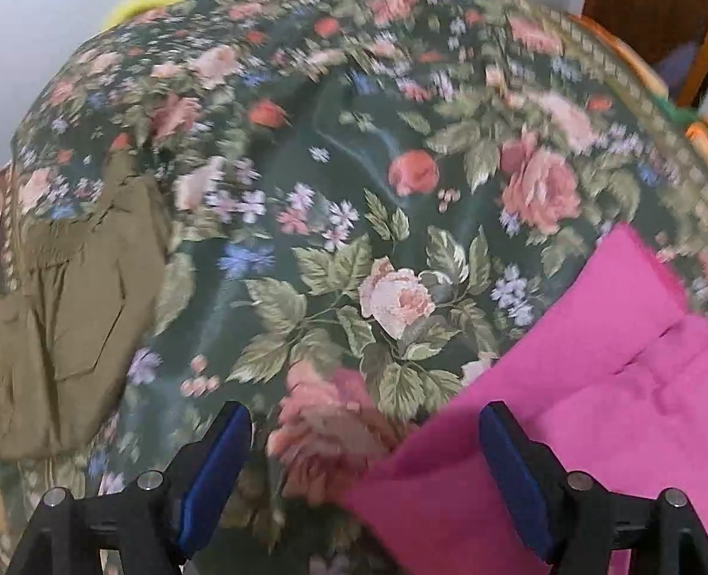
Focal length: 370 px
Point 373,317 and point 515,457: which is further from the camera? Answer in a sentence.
From the camera's viewpoint, the farther of point 373,317 and point 515,457 is point 373,317.

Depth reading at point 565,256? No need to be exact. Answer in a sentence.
Point 565,256 has a depth from the camera of 0.16 metres.

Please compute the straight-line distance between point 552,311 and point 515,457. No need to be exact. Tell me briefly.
Straight-line distance, point 552,311 to point 515,457: 0.09 metres.

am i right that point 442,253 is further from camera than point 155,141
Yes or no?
no

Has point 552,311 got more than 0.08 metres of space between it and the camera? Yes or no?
yes

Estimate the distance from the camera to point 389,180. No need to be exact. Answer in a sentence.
The depth of point 389,180 is 0.18 metres.

